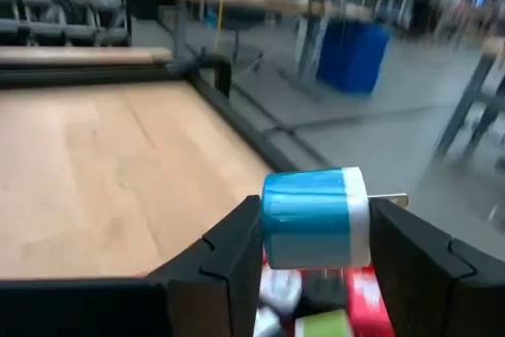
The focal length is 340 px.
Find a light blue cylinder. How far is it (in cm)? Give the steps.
Pixel: (315, 212)
Endpoints: (312, 172), (318, 268)
Size in pixels = √((318 − 312)² + (268 − 172)²) = 96 px
Real size ≈ 2.9 cm
Distance from the camera = focal length × real size / size in pixels = 340 × 2.9 / 96 = 10.3 cm
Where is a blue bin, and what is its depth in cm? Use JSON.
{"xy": [355, 41], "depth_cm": 284.8}
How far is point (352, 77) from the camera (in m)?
3.055
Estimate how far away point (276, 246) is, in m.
0.097
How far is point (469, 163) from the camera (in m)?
2.387
